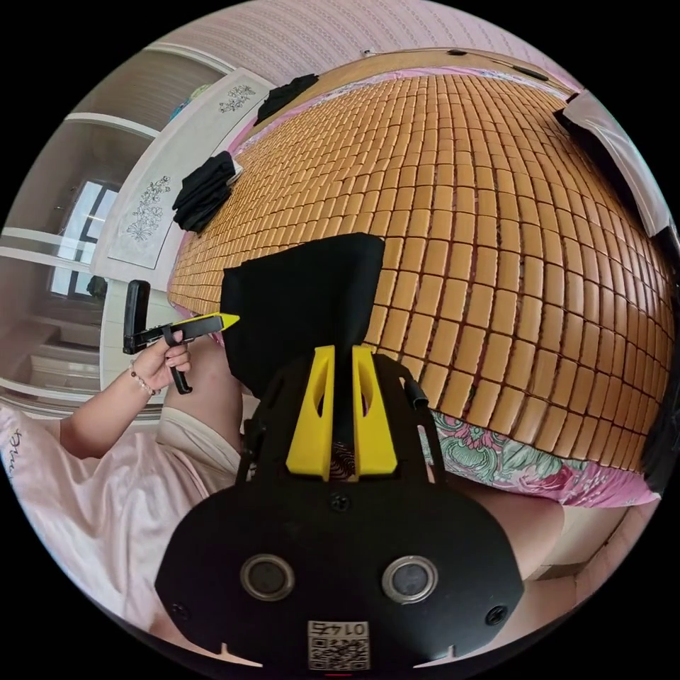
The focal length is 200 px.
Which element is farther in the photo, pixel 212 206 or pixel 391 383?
pixel 212 206

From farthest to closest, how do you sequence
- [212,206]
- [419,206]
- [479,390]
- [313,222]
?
[212,206]
[313,222]
[419,206]
[479,390]

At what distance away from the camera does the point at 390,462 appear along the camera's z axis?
5.8cm

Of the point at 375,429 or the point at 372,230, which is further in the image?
the point at 372,230

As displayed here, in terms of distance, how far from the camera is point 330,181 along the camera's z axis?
0.259 metres

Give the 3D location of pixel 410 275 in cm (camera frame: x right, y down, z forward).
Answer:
(6.8, -6.8, 17.7)

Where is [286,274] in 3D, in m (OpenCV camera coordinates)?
(-0.067, -0.090, 0.236)

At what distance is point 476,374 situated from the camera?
5.49 inches

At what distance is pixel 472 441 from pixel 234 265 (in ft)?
1.591

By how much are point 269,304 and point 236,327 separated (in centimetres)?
8.7

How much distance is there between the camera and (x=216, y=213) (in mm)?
538

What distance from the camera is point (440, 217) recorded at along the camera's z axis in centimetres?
16.4

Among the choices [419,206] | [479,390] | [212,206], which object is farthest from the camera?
[212,206]

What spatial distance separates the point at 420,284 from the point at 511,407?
0.134m

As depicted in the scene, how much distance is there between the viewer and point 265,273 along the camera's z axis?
0.256m

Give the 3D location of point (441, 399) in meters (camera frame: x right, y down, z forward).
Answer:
(0.086, 0.045, 0.153)

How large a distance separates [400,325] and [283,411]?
0.137 metres

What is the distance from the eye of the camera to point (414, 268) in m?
0.175

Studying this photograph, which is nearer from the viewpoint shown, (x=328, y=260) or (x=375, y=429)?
(x=375, y=429)

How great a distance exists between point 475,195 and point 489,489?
1.024 ft

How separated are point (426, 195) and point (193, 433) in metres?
0.485

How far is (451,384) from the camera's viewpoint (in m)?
0.150

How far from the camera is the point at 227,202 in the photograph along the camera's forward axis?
50.3 cm
